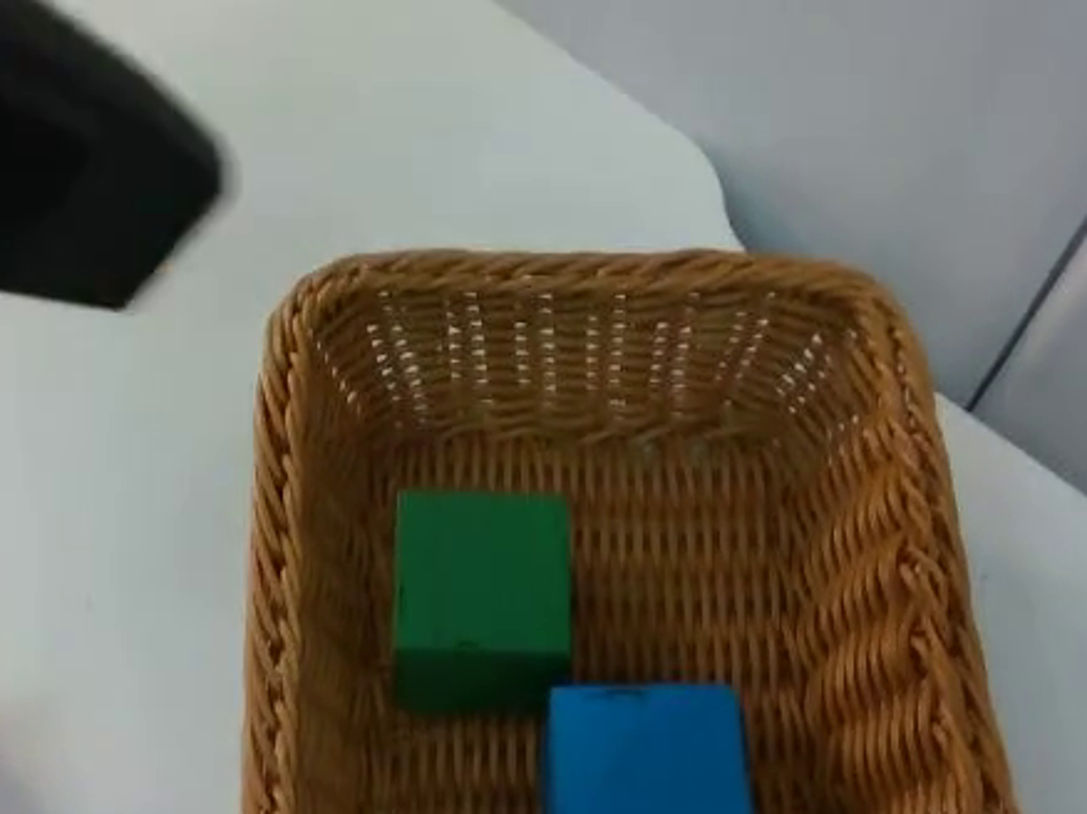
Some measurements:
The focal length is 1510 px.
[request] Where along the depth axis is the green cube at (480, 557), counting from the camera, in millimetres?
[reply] 421 mm
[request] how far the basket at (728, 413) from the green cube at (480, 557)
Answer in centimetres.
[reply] 12 cm
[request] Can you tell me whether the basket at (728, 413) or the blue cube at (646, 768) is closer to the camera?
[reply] the blue cube
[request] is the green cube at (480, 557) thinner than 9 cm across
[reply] yes
